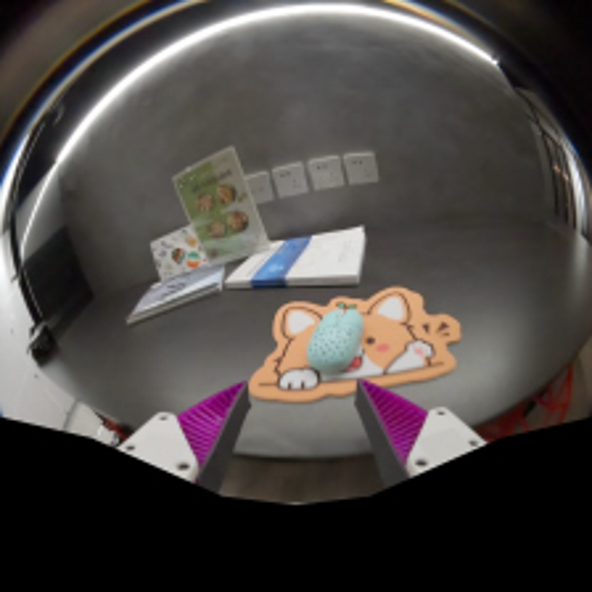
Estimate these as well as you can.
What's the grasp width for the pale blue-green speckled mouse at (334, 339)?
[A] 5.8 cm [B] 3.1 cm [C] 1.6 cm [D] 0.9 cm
[A] 5.8 cm
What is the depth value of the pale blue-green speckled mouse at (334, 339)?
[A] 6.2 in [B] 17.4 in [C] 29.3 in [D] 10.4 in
[D] 10.4 in
